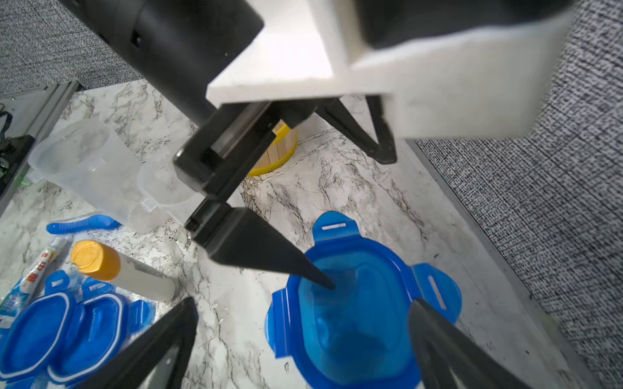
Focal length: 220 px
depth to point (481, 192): 32 cm
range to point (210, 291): 28 cm
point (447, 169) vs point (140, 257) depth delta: 5 cm
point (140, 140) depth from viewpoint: 45 cm
